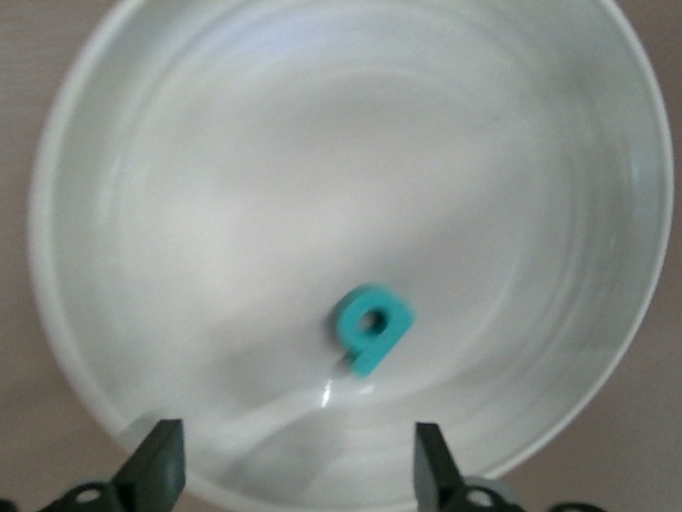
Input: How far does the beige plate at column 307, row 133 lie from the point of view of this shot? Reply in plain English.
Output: That's 0.16 m.
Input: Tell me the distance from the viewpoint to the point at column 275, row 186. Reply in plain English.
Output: Depth: 0.16 m.
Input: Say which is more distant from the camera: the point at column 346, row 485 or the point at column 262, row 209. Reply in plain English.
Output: The point at column 346, row 485.
